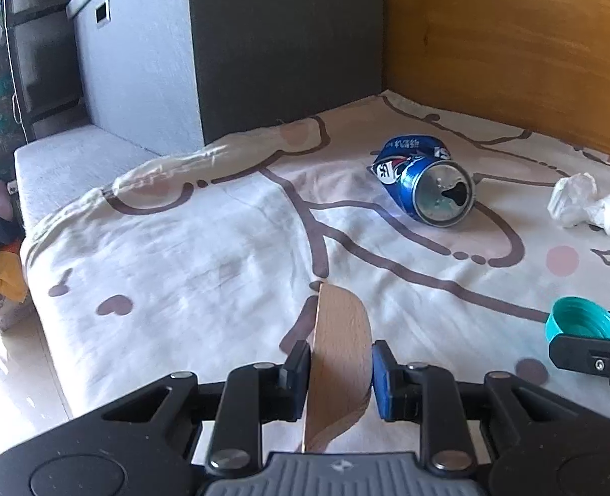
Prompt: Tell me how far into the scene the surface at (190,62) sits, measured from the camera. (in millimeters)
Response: 373 mm

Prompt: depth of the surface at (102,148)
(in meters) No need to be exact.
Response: 0.61 m

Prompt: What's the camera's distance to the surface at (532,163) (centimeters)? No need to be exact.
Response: 41 cm

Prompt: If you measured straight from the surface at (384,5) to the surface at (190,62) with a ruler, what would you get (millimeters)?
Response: 368 mm

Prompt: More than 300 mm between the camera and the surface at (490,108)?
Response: yes

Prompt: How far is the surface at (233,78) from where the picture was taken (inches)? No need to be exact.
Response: 16 in

